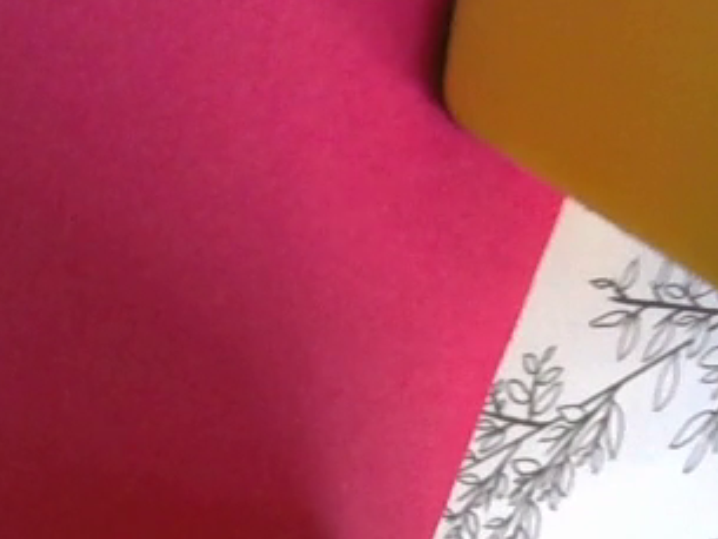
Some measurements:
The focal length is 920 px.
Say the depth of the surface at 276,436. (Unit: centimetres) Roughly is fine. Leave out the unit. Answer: 9
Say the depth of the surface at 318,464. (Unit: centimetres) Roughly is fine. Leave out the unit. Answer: 9
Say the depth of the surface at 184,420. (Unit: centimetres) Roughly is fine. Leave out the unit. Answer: 8
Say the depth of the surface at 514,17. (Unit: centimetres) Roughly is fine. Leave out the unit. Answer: 8
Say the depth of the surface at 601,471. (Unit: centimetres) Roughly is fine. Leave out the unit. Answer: 11
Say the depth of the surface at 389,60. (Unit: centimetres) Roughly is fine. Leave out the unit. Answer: 8
